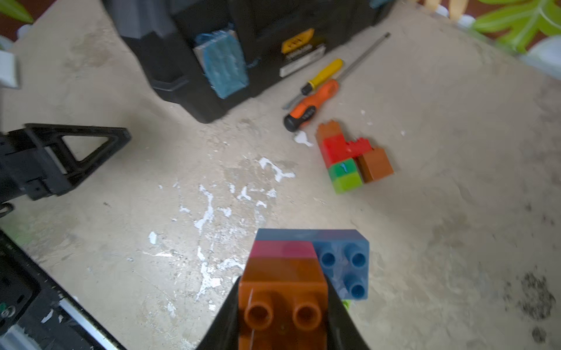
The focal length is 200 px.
(1) Would moving the orange lego brick located at (x=375, y=166) leftward in the camera view bring it horizontally closer to the pink brick located at (x=266, y=248)?
[a] no
[b] yes
Solution: b
(2) If a background remover erased everything farther away than the nearer of the orange lego brick located at (x=375, y=166) and the pink brick located at (x=266, y=248), would the orange lego brick located at (x=375, y=166) survive?
[a] no
[b] yes
Solution: a
(3) I want a half-size crop that excludes the orange lego brick located at (x=375, y=166). Which half do I discard, right or left?
[a] left
[b] right
Solution: b
(4) Scanning the photo from top to bottom, which of the long blue brick located at (x=342, y=247) or the orange lego brick located at (x=375, y=166) would you reach first?
[a] the long blue brick
[b] the orange lego brick
Solution: b
